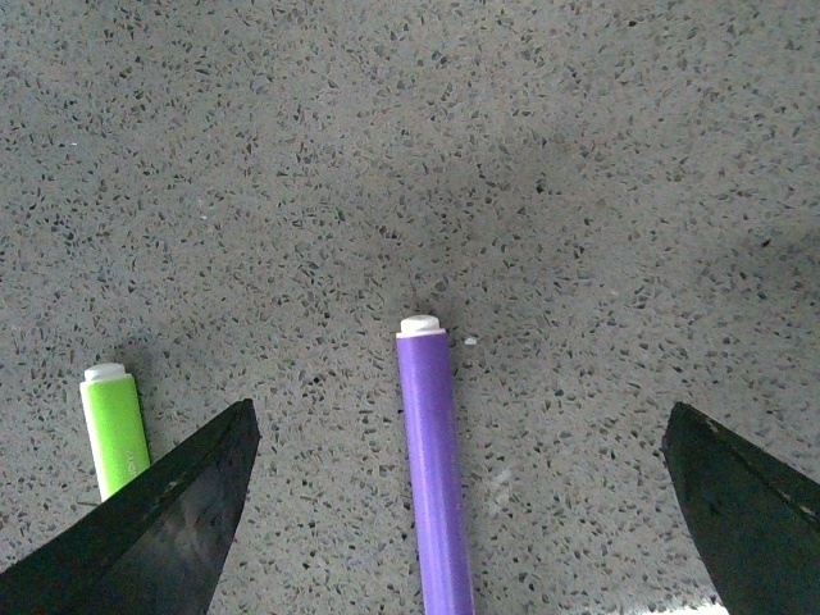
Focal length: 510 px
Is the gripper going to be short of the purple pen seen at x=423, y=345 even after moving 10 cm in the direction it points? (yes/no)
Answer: no
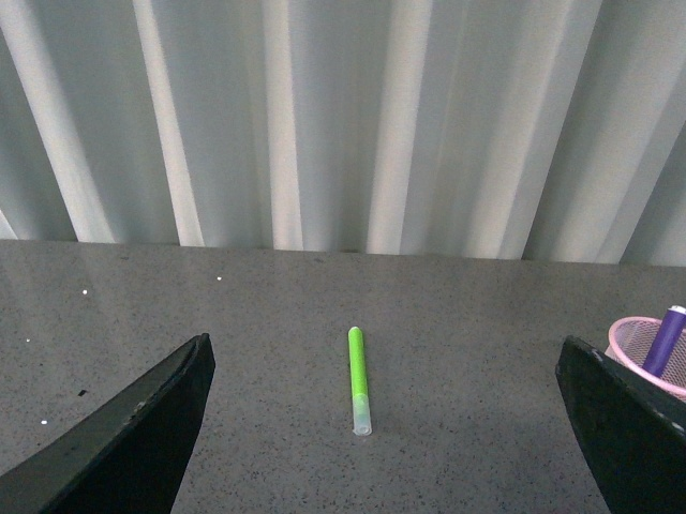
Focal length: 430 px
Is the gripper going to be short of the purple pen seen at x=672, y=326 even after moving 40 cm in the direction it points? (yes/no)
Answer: no
